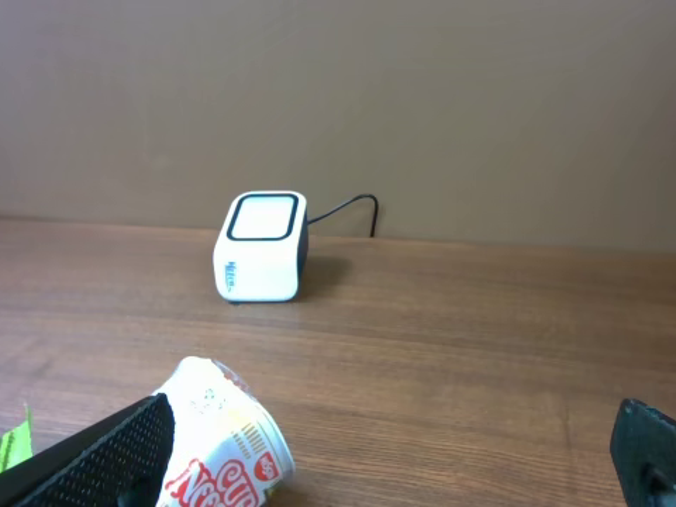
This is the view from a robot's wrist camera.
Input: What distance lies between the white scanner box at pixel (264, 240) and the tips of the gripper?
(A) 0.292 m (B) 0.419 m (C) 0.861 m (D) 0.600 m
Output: B
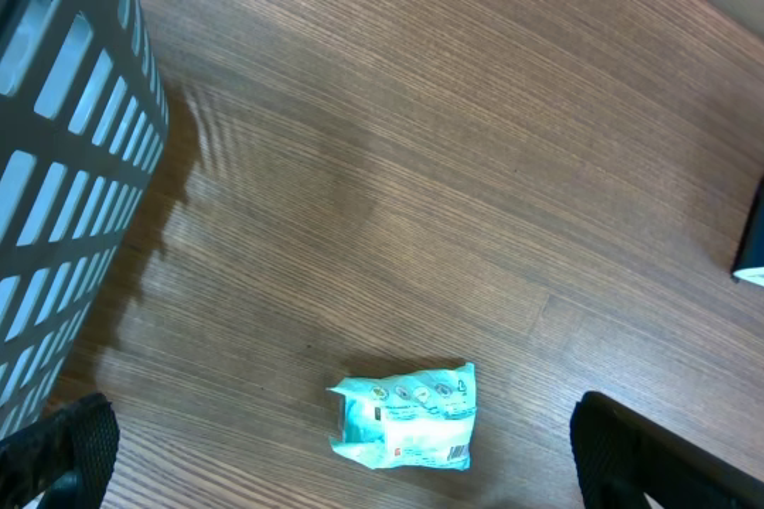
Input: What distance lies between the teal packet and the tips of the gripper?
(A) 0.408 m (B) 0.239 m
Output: B
